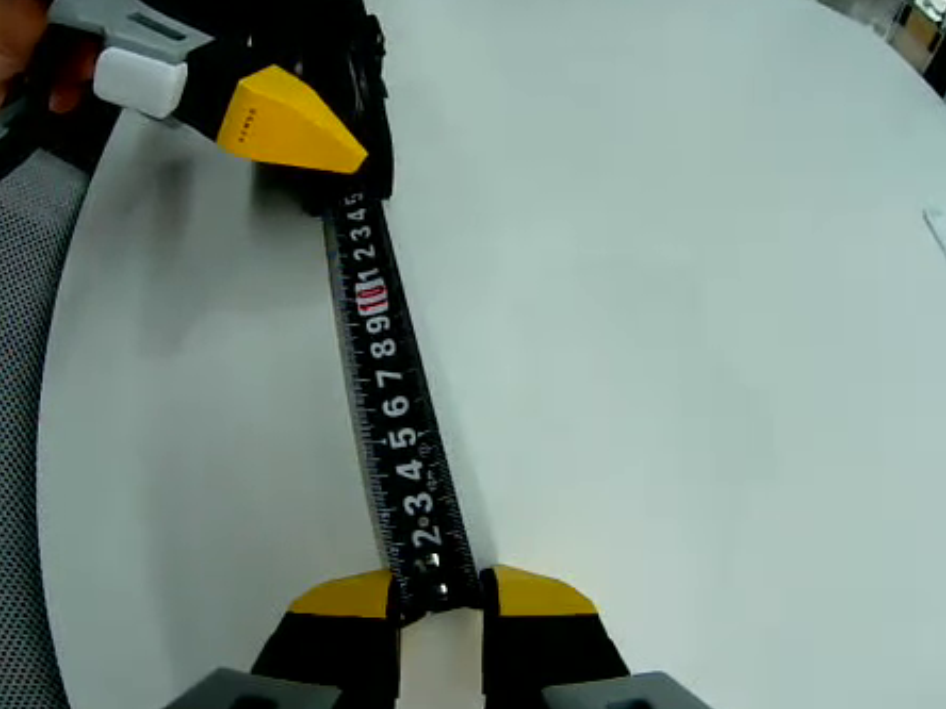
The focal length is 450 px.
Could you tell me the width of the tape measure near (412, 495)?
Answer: ~2.2 cm.
